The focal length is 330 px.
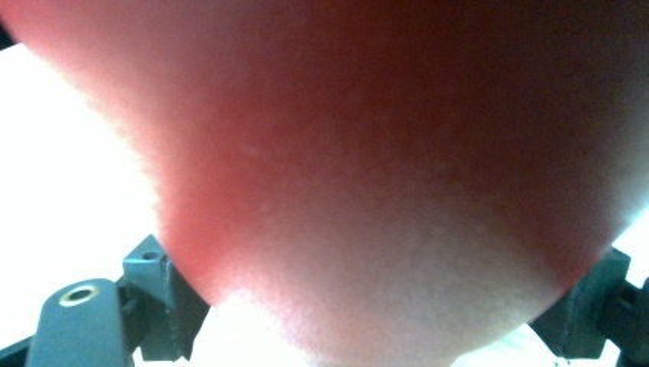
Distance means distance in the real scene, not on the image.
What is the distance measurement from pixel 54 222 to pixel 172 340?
18.8 cm

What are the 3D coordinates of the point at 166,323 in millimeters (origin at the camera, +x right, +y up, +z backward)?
(-35, -31, -74)

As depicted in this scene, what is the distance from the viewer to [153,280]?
7.1 cm

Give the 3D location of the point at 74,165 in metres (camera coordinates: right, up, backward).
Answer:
(-0.181, 0.012, -0.239)

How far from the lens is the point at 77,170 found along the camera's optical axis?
9.30 inches

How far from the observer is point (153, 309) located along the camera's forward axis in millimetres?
73

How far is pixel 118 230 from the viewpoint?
0.201 m

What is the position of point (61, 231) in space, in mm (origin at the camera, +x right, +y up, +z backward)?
(-160, -30, -202)

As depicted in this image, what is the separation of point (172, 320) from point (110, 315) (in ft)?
0.053

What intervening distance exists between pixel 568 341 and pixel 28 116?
0.377 metres

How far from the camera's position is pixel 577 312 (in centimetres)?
6.9

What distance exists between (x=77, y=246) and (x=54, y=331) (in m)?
0.171

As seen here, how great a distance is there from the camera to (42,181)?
230 mm

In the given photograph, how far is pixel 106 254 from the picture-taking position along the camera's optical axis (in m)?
0.191

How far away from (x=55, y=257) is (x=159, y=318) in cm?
16.7

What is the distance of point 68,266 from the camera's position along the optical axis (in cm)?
18.6

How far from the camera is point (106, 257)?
0.621 feet

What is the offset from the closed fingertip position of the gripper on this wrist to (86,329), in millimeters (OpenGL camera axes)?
(-50, -19, 56)

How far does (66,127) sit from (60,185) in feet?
0.234
